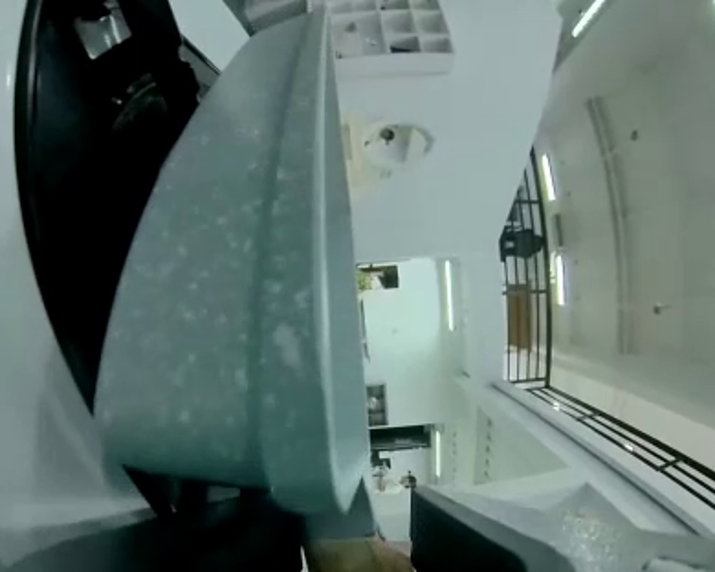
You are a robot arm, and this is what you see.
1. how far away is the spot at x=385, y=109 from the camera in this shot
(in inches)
98.1 in
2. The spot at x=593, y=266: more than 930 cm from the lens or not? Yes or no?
No
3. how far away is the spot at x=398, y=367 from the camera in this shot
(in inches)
198.1 in
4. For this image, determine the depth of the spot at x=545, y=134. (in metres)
6.322 m
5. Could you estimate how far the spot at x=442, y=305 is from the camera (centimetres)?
498.2 cm
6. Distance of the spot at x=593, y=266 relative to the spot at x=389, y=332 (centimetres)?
507.0 cm
